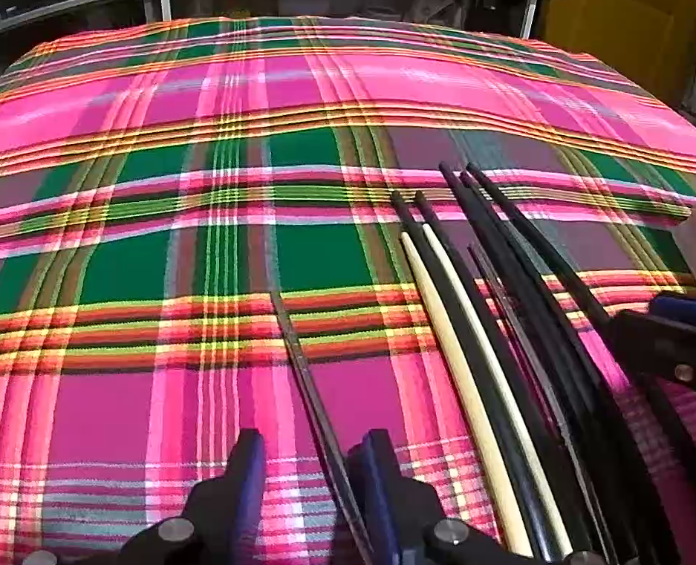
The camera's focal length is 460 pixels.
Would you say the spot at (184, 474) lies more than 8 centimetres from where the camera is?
yep

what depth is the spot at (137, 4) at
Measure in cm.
88.3 centimetres, roughly.

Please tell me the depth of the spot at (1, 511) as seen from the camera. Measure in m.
About 0.093 metres from the camera.

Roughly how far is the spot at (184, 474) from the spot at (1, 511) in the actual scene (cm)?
Roughly 6.1 centimetres.

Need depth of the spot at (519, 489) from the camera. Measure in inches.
Depth: 4.6 inches.

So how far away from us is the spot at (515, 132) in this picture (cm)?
26.9 centimetres, roughly.

